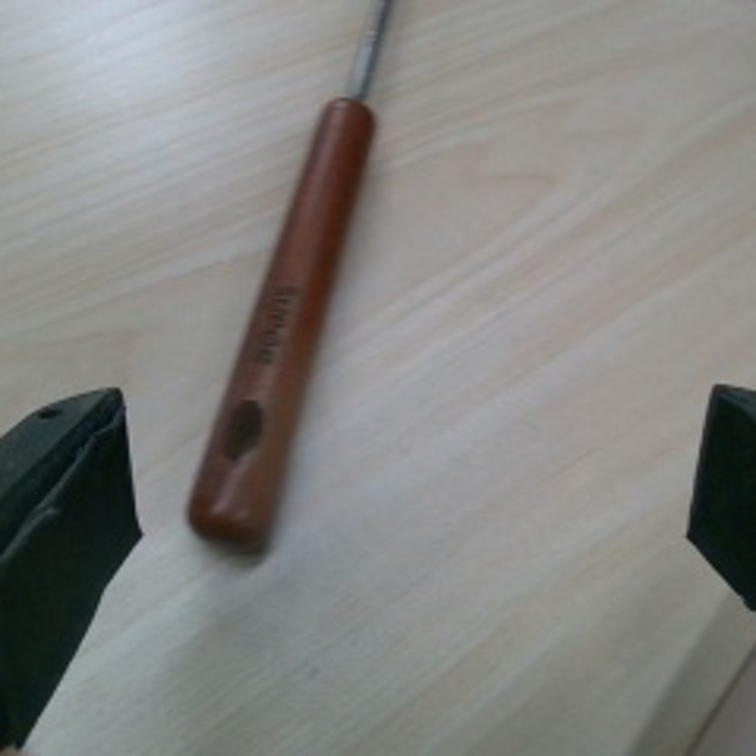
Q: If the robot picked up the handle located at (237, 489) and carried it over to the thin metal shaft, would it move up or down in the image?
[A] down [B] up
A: [B]
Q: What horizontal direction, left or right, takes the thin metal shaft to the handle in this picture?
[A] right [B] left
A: [B]
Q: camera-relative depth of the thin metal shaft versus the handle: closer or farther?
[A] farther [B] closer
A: [A]
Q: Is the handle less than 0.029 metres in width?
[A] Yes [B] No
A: [A]
